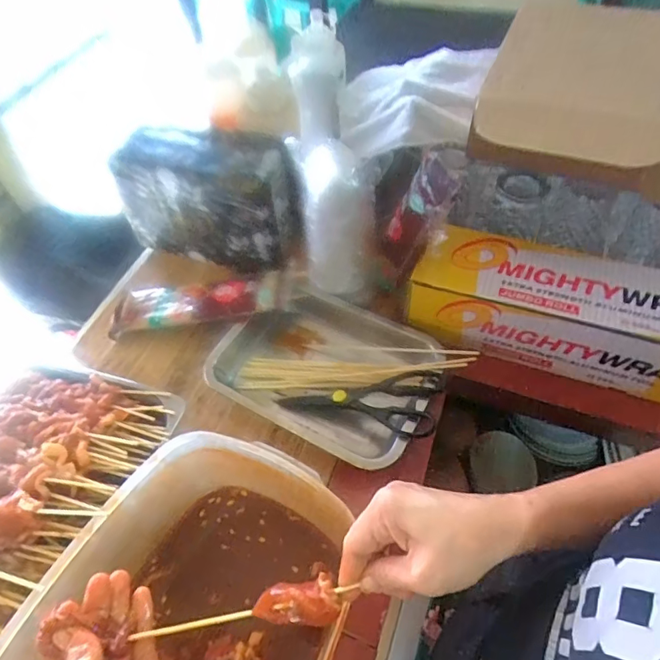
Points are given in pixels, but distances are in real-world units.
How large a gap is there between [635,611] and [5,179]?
145.9cm

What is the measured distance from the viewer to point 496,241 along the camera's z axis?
57.3 cm

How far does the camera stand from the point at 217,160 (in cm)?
59.5

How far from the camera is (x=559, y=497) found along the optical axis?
30.9 cm

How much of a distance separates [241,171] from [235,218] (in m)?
0.065

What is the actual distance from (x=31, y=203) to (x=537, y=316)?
128.5 centimetres

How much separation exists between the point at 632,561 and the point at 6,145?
1409 millimetres

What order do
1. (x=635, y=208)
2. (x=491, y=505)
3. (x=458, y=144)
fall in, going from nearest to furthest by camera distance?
(x=491, y=505) → (x=635, y=208) → (x=458, y=144)

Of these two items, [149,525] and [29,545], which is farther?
[149,525]

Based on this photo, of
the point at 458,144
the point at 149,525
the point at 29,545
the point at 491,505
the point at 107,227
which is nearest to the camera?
the point at 491,505

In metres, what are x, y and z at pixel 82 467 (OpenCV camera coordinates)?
(-0.239, 0.132, 0.460)

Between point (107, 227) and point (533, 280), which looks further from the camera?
point (107, 227)

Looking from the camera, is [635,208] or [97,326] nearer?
[635,208]

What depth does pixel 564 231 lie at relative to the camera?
1.906 ft

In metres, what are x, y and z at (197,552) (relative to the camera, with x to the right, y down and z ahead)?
(-0.133, 0.224, 0.479)

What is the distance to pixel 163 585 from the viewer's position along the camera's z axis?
0.461 m

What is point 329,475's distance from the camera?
0.533 m

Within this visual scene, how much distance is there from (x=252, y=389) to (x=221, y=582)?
0.222 meters

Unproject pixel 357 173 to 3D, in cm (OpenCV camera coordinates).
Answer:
(2.8, -16.5, 50.1)

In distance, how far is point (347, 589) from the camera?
337 mm

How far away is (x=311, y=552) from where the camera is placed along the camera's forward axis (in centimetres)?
47.1

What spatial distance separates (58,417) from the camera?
0.497 m

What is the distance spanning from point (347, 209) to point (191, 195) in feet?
0.772
